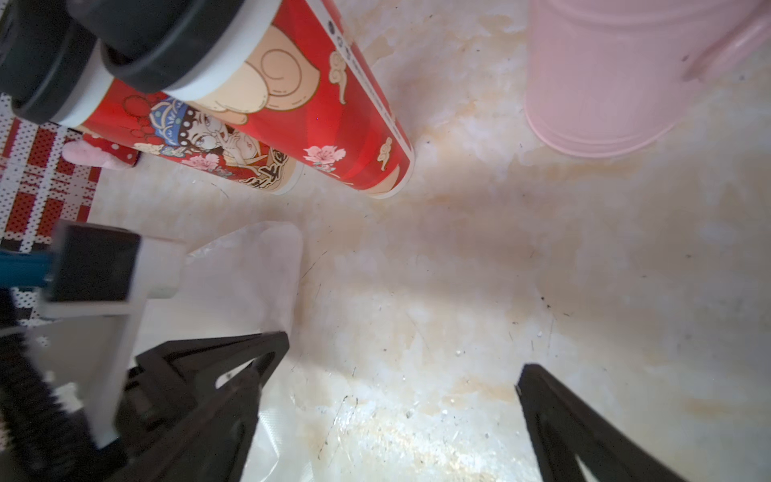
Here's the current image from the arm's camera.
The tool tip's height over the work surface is 11.0 cm.
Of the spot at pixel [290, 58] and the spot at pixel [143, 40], the spot at pixel [290, 58] is lower.
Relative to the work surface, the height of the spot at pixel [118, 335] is 14.0 cm.
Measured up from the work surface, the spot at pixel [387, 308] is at 0.0 cm.
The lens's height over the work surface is 20.5 cm.
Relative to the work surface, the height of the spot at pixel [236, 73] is 15.4 cm.
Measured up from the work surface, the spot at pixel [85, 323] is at 15.0 cm.
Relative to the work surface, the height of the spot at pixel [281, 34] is 14.9 cm.
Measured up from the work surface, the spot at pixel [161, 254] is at 13.1 cm.
